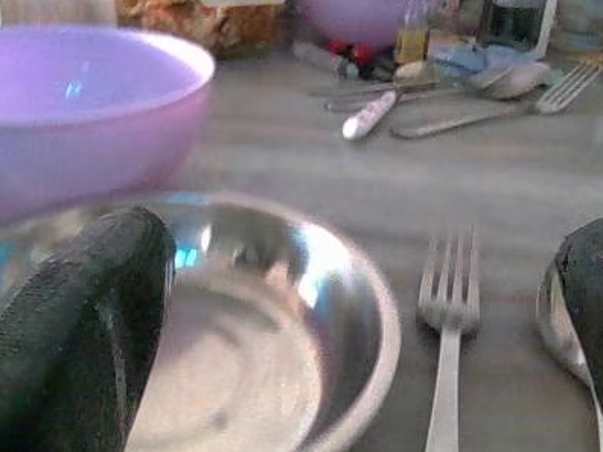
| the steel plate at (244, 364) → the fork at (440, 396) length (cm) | 6.2 |
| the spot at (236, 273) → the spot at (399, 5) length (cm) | 37.3 |
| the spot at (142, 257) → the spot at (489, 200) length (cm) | 26.3 |
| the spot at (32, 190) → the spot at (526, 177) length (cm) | 25.6 |
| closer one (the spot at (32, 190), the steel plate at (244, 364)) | steel plate at (244, 364) |
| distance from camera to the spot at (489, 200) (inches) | 12.5 |
